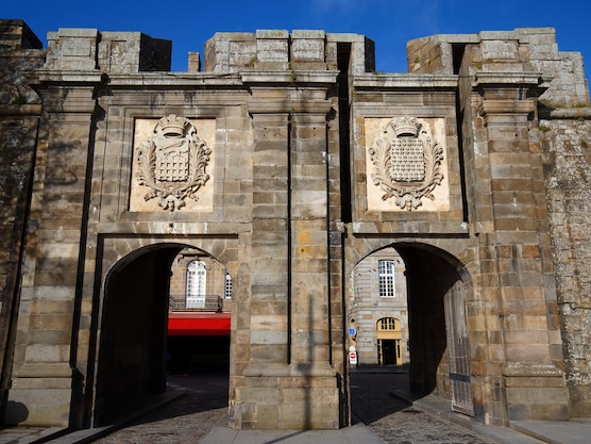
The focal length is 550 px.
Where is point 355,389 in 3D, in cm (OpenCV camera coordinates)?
(162, 450, 1484)

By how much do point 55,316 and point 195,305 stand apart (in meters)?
14.1

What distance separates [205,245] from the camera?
8458 millimetres

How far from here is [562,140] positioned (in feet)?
31.5

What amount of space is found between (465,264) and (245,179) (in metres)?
3.69

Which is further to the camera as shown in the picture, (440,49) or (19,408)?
(440,49)

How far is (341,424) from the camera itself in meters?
7.76

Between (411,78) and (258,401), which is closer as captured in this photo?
(258,401)

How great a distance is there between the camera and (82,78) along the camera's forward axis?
8.70m

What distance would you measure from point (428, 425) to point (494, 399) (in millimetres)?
1134

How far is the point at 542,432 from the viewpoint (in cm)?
684

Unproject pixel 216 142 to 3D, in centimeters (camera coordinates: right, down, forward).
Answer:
(-128, -129, 887)

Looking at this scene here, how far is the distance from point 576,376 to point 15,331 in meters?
8.75

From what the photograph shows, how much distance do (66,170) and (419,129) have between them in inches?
224

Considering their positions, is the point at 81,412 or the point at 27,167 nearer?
the point at 81,412

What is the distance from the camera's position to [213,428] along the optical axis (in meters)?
7.75

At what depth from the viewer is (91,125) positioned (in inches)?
345

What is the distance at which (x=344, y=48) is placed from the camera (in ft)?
31.2

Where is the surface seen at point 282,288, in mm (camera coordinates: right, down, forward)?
(-195, 965, 8053)

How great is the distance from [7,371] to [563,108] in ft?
33.6

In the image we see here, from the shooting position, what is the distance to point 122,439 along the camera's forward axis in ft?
24.5
